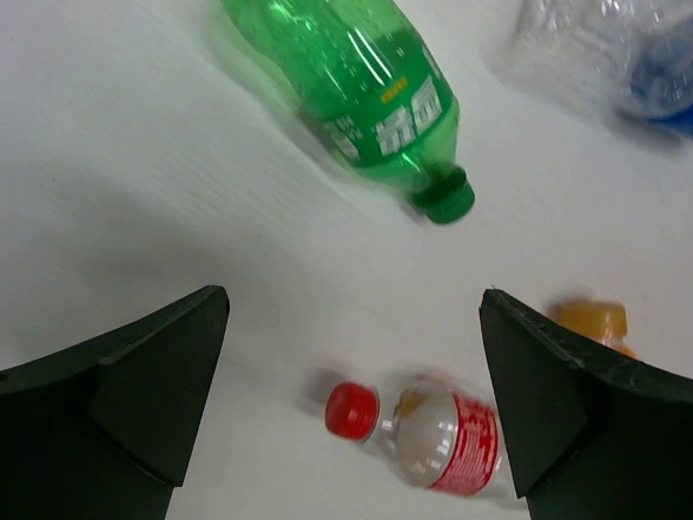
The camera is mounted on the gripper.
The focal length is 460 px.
Pick the item nearer the photo's right edge: the orange bottle seen at (598, 321) or the green bottle seen at (323, 18)?
A. the green bottle B. the orange bottle
B.
If the orange bottle seen at (598, 321) and the green bottle seen at (323, 18) got mixed up and traded places, where would the green bottle seen at (323, 18) sit relative to the orange bottle seen at (598, 321) afterward, right or left?
A. right B. left
A.
